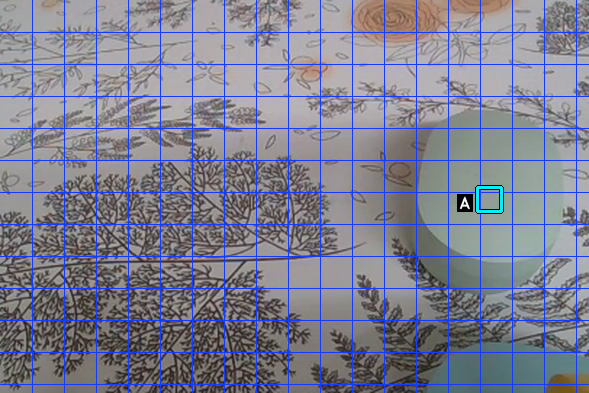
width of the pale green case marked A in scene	4.0 cm.
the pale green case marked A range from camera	16.2 cm.
